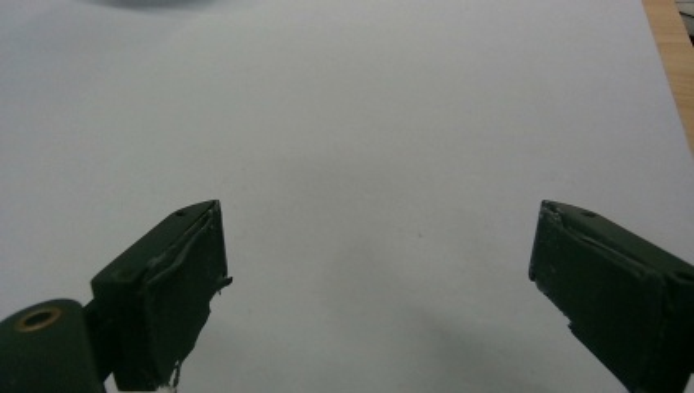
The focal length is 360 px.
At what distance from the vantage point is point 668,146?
6.92 inches

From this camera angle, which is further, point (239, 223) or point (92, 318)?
point (239, 223)

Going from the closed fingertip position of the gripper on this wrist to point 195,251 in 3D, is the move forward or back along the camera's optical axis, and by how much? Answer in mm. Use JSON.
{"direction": "back", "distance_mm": 34}

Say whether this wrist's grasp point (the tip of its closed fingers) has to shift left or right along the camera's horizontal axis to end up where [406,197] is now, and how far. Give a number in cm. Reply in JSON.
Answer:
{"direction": "right", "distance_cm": 1.9}

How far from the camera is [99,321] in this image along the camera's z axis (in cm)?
6.1

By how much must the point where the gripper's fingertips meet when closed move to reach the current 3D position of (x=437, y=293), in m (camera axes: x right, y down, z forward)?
(0.026, 0.031, 0.024)

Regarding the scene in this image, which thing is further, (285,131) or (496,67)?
(496,67)

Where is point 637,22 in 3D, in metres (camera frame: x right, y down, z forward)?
(0.201, -0.120, 0.244)

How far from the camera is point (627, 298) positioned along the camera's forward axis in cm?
6.5

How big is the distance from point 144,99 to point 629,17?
330 millimetres

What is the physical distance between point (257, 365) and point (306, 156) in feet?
0.326

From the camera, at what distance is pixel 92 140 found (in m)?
0.195

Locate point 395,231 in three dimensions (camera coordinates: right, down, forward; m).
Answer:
(0.021, 0.015, 0.154)

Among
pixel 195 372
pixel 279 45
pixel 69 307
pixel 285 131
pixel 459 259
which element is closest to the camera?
pixel 69 307

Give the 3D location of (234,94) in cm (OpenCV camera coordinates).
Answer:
(-6.8, -6.2, 21.6)

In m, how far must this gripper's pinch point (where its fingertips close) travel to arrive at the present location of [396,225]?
0.046

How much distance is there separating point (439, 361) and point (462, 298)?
0.025m

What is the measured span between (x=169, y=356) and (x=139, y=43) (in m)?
0.263

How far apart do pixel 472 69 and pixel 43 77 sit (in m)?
0.279

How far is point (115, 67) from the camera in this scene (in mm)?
238

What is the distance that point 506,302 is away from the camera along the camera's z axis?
134mm

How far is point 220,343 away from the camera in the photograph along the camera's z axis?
0.422 ft

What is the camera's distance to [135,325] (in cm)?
6.2

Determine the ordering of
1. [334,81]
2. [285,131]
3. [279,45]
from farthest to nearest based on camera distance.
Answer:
[279,45]
[334,81]
[285,131]

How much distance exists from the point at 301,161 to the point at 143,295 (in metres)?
0.125

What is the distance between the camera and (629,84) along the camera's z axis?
0.205 metres

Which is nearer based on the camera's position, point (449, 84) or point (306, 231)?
point (306, 231)
